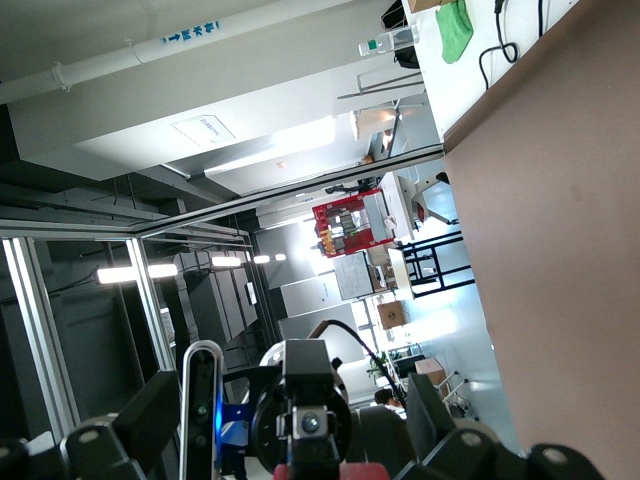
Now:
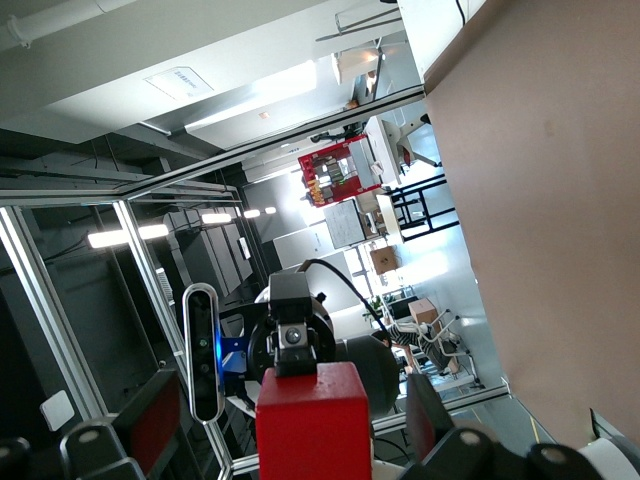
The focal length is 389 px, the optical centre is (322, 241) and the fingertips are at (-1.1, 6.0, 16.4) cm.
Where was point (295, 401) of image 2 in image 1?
out of view
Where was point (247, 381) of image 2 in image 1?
[247, 457]
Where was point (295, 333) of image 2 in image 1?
[313, 419]
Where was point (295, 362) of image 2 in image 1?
[313, 463]
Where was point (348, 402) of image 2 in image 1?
out of view
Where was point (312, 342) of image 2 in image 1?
[331, 430]
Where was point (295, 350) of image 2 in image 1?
[312, 442]
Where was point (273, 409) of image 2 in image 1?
out of view
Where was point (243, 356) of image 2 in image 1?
[245, 426]
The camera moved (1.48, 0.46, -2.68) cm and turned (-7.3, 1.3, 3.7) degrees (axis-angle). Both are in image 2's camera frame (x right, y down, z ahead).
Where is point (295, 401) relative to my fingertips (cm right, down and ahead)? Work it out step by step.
Same point in image 1: out of view, so can't triangulate
Depth ≈ 15.8 cm
Right of the camera = (x - centre x) · depth / focal length = (295 - 322) · 15.8 / 389 = -1.1 cm
Down from the camera = (y - centre y) · depth / focal length = (401 - 241) · 15.8 / 389 = 6.5 cm
From the fingertips = (right, down, depth) - fingertips = (-1.1, 6.5, 15.8) - (-1.1, 6.0, 16.4) = (0.0, 0.5, -0.6) cm
If I closed now, would that point be between the fingertips? yes
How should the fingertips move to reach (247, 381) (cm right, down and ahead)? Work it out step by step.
Same point in image 1: (247, 457)
Lens distortion: small
With the camera's turn undone = (247, 457) rotated by (7.3, -1.3, -3.7) degrees = (254, 401)
Parallax in y = 401 - 381 = 20 px
Pixels from centre = 401 - 241 = 160 px
Depth = (focal length · move down - pixels from centre · move ahead) / parallax = (389 · 0.46 - 160 · (-2.68)) / 20 = (178.94 - (-428.8)) / 20 = 607.74 / 20 = 30.4 cm
Right of the camera = (x - centre x) · depth / focal length = (247 - 322) · 30.4 / 389 = -5.9 cm
Down from the camera = (y - centre y) · depth / focal length = (381 - 241) · 30.4 / 389 = 10.9 cm
From the fingertips = (right, down, depth) - fingertips = (-5.9, 10.9, 30.4) - (-1.1, 6.0, 16.4) = (-4.8, 4.9, 14.0) cm
If I closed now, would that point be between the fingertips? no
